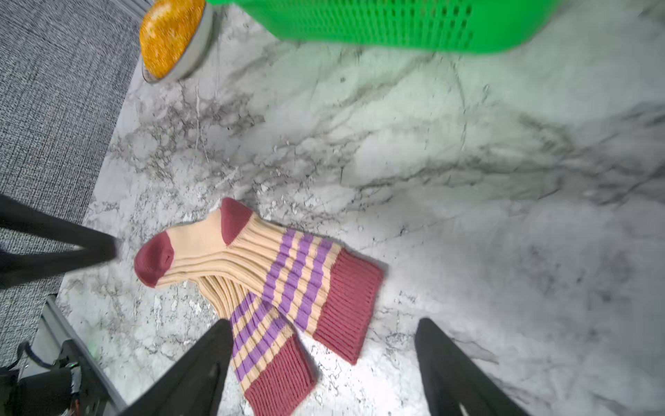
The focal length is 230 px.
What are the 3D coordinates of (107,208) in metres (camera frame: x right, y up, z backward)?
(-0.477, -0.014, -0.512)

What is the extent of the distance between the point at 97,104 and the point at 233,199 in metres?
0.594

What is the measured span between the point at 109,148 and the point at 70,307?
35.4 centimetres

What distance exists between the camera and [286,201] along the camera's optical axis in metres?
0.264

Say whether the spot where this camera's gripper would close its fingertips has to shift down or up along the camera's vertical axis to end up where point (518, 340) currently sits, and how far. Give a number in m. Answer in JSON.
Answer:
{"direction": "down", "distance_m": 0.030}

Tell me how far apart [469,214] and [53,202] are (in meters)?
0.854

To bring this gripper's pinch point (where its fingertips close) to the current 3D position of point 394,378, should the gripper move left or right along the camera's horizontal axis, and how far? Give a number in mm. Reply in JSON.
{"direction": "right", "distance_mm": 52}

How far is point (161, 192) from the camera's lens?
410 mm

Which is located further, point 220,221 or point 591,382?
point 220,221

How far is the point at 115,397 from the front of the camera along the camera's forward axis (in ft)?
1.099

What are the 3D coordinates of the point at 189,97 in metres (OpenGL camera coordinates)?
(-0.255, 0.184, -0.442)

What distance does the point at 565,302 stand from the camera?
0.138m

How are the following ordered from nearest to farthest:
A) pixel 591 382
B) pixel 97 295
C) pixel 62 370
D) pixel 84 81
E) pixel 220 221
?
pixel 591 382 → pixel 220 221 → pixel 62 370 → pixel 97 295 → pixel 84 81

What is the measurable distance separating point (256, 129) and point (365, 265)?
0.750ft

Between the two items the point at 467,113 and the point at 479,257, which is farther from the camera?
the point at 467,113

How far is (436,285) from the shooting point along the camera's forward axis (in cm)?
17.3

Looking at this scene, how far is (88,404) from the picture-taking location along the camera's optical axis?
350mm

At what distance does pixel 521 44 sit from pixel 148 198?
552 mm

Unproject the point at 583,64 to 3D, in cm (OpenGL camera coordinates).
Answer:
(17.8, 8.7, -15.9)

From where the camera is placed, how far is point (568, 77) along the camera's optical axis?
6.38 inches

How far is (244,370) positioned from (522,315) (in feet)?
0.790

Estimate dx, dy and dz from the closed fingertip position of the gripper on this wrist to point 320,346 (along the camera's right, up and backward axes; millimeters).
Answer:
(-4, -69, -111)

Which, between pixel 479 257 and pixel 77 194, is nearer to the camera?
pixel 479 257

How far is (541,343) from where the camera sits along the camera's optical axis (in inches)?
5.49

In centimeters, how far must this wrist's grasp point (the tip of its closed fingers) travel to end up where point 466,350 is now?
12.0

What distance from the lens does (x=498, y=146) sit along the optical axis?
174mm

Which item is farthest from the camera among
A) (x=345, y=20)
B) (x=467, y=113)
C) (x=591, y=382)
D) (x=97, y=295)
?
(x=97, y=295)
